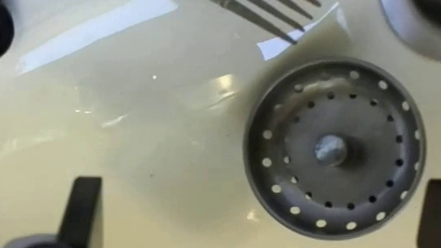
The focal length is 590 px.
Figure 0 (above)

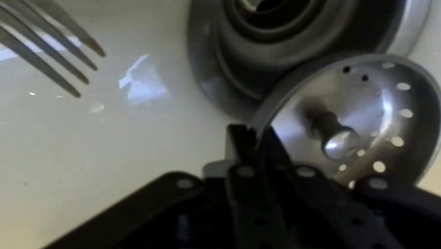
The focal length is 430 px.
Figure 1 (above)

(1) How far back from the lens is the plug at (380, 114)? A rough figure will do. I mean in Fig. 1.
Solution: I'd estimate 19 cm.
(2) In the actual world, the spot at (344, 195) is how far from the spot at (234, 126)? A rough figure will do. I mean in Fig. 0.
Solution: Straight line: 7 cm.
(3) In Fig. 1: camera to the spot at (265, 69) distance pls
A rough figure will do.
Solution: Around 20 cm.
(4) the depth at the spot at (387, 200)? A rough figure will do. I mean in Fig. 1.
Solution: Around 12 cm.
